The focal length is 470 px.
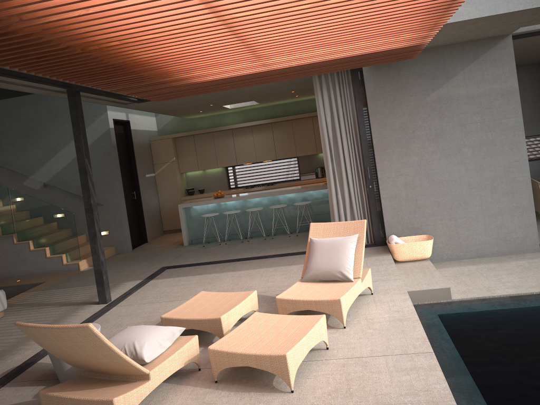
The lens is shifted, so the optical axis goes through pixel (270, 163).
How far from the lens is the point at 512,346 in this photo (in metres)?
4.19

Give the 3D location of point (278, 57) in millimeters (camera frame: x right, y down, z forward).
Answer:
(98, -1199, 5262)

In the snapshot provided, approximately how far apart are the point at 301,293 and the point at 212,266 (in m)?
3.31

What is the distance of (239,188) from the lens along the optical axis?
12.5m

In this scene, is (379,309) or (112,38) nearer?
(112,38)

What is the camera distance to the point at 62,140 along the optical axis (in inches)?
409

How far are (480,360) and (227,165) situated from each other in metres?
8.82

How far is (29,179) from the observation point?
1056cm

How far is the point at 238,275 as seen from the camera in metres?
6.93

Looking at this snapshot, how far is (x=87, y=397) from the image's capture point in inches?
123

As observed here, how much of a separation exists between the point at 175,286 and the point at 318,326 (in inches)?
139

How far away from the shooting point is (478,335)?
14.8 feet

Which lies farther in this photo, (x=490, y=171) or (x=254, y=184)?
(x=254, y=184)

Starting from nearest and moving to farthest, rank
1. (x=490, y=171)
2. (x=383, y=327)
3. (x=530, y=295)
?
(x=383, y=327)
(x=530, y=295)
(x=490, y=171)

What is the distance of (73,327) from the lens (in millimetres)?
2960

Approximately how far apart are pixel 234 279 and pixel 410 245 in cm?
261

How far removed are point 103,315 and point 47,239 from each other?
3.92m

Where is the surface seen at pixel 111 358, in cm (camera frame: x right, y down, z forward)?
(-108, 133, 317)

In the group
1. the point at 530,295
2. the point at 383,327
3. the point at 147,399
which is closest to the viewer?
the point at 147,399

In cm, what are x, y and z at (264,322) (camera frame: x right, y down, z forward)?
(-5, 139, 405)

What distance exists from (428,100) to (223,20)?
4.50 m

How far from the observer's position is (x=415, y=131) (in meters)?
7.14

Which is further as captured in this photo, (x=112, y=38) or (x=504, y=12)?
(x=504, y=12)
